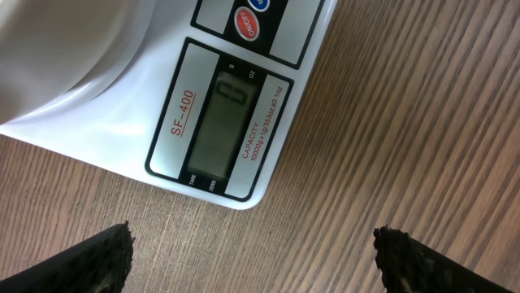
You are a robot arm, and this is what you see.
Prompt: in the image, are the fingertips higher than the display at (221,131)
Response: no

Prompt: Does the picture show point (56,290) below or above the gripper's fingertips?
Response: below

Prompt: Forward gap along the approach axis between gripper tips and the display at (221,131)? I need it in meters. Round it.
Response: 0.05

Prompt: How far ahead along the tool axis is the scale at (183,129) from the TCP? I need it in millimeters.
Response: 48

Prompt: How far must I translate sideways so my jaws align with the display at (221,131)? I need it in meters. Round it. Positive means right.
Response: -0.02

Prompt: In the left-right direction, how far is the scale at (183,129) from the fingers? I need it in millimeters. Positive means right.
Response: -37

